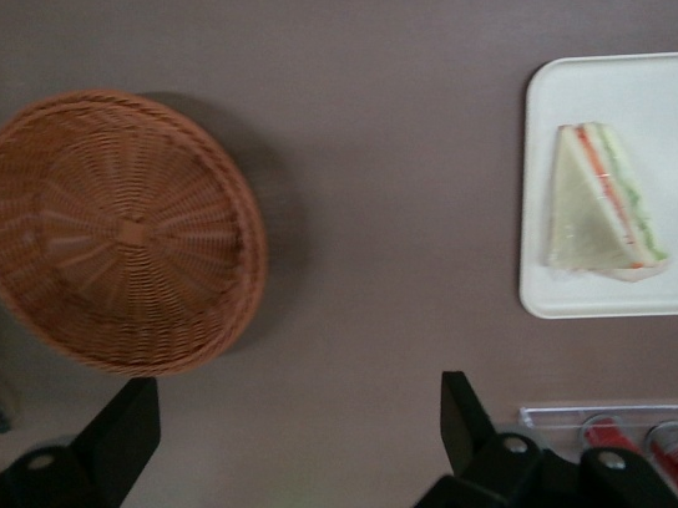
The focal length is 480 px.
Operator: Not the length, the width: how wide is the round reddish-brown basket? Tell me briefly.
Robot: Looks like 28.8 centimetres.
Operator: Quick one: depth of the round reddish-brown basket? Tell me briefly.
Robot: I'd say 50.3 centimetres.
